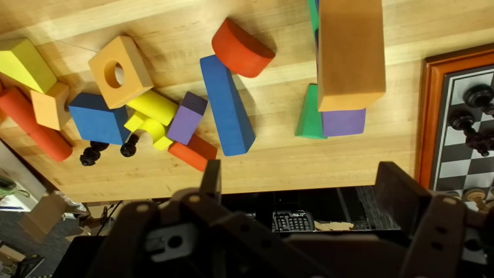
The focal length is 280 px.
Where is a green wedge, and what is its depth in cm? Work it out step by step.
Pixel: (311, 115)
Opposite edges: (311, 83), (311, 138)
Apparent span = 138 − 83 = 55 px
Real span ≈ 7.8 cm
Depth = focal length × real span / apparent span = 280 × 7.8 / 55 = 39.7 cm
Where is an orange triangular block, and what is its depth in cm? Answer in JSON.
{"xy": [351, 58], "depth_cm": 17.8}
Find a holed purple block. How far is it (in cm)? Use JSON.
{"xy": [344, 122], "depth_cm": 25.6}
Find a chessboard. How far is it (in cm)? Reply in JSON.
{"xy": [429, 127], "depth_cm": 41.7}
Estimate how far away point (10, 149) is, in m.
0.611
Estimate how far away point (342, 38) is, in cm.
18.0
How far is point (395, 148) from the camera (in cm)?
47.5
